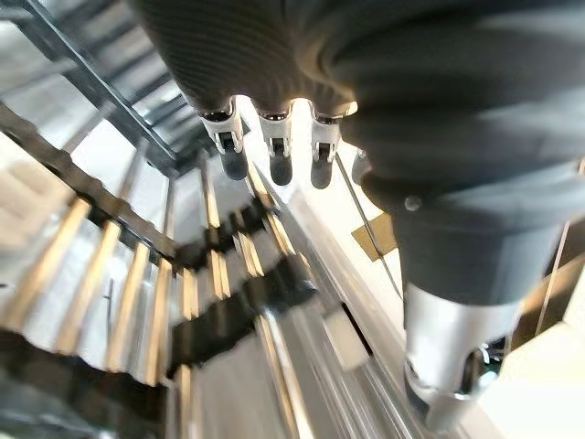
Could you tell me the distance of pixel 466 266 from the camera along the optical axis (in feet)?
0.20

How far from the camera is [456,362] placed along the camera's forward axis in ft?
0.25

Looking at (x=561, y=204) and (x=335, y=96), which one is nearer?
(x=561, y=204)

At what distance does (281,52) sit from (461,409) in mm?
110

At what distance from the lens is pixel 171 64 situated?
78mm

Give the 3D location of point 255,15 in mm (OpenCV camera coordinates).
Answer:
(-9, -47, 61)

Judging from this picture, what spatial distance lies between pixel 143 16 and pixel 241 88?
0.03 meters

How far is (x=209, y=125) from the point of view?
13.5 centimetres

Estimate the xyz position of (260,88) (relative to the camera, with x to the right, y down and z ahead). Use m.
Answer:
(-0.011, -0.043, 0.084)

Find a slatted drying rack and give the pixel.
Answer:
(211,303)

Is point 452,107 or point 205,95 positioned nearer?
point 452,107

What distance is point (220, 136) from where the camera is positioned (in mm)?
146

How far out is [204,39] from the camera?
6.8 cm

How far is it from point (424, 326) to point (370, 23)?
2.67 inches

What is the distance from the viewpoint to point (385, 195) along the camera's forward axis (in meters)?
0.06

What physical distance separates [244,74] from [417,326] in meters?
0.08

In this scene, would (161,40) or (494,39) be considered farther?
(161,40)

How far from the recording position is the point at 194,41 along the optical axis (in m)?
0.07
